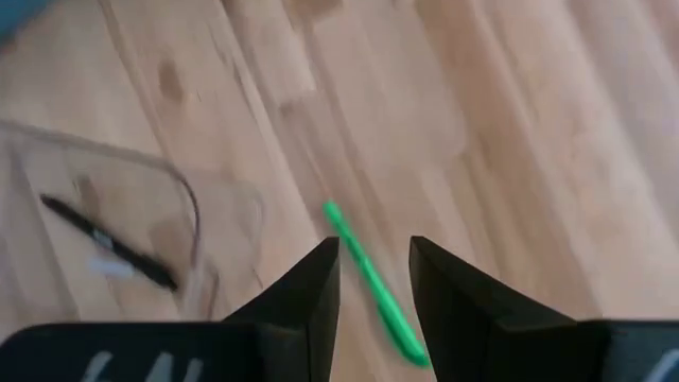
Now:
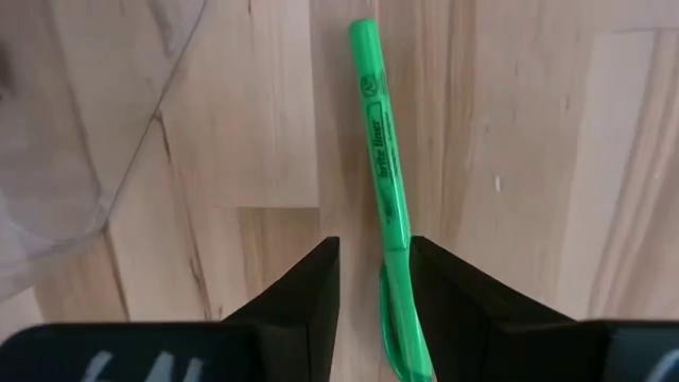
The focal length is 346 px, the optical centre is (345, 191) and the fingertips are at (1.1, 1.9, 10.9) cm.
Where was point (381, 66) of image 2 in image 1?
[340, 216]
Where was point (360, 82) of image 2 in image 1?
[334, 225]
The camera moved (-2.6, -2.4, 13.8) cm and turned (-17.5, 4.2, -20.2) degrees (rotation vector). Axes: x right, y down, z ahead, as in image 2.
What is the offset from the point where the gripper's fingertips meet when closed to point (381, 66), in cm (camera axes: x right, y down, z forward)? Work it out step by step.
Match in image 1: (340, 216)
Lens distortion: small
Without the rotation = (340, 216) rotated by (17.5, -4.2, 20.2) degrees = (325, 103)
Shift in x = 325 − 381 = -56 px
Pixels from centre = 325 − 345 = -20 px
Depth = (focal length × move right − pixels from centre × move ahead) ÷ shift = (346 × (-2.6) − (-20) × 13.8) ÷ (-56) = (-899.6 − (-276)) ÷ (-56) = -623.6 ÷ (-56) = 11.1 cm
Right of the camera = (x − centre x) × depth ÷ focal length = (381 − 345) × 11.1 ÷ 346 = 1.2 cm
Down from the camera = (y − centre y) × depth ÷ focal length = (66 − 191) × 11.1 ÷ 346 = -4.0 cm
From the fingertips = (right, down, depth) − fingertips = (1.2, -4.0, 11.1) − (1.1, 1.9, 10.9) = (0.1, -5.9, 0.2) cm
Would closing now pinch that exact spot? no
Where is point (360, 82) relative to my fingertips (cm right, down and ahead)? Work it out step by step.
Match in image 1: (334, 225)
Lens distortion: small
Without the rotation = (334, 225) rotated by (17.5, -4.2, 20.2) degrees = (316, 110)
Shift in x = 316 − 360 = -44 px
Pixels from centre = 316 − 345 = -29 px
Depth = (focal length × move right − pixels from centre × move ahead) ÷ shift = (346 × (-2.6) − (-29) × 13.8) ÷ (-44) = (-899.6 − (-400.2)) ÷ (-44) = -499.4 ÷ (-44) = 11.3 cm
Right of the camera = (x − centre x) × depth ÷ focal length = (360 − 345) × 11.3 ÷ 346 = 0.5 cm
Down from the camera = (y − centre y) × depth ÷ focal length = (82 − 191) × 11.3 ÷ 346 = -3.6 cm
From the fingertips = (right, down, depth) − fingertips = (0.5, -3.6, 11.3) − (1.1, 1.9, 10.9) = (-0.6, -5.5, 0.4) cm
Would closing now pinch that exact spot? no
